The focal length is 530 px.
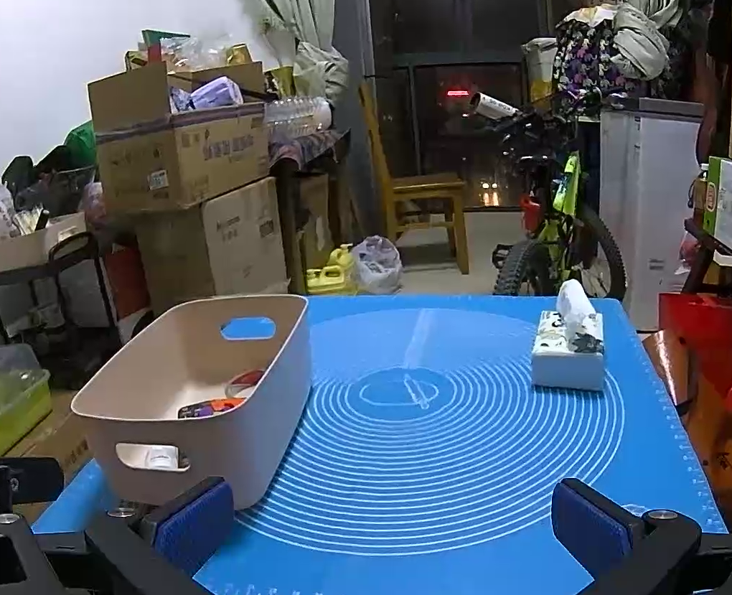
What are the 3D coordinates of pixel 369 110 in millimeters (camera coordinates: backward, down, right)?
(-2421, -882, 9)

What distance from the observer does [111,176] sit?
1.268 metres

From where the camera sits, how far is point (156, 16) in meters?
2.031

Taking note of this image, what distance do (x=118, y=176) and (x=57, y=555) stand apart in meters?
1.374

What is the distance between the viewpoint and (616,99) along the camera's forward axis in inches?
63.63

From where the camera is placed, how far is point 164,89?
45.24 inches

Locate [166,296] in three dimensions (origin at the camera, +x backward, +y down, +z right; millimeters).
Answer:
(-1461, -12, -569)

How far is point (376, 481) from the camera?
0.510m

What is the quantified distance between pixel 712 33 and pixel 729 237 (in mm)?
586

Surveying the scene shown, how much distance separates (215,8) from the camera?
225.6 cm

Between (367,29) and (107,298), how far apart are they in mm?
2029

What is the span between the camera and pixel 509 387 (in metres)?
0.655

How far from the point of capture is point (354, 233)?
8.562ft

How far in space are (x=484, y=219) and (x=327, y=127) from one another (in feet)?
5.336

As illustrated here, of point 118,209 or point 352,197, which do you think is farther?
point 352,197

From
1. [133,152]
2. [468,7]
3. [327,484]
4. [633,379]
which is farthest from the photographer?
[468,7]

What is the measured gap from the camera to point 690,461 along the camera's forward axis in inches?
18.46

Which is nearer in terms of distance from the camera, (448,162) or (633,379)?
(633,379)

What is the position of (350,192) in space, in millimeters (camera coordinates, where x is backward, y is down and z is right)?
(-2558, -507, -77)

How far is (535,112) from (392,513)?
148.0 centimetres

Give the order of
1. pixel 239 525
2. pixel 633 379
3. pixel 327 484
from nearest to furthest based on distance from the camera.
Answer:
pixel 239 525 < pixel 327 484 < pixel 633 379

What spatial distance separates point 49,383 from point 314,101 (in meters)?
1.340

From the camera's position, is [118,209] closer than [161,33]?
Yes
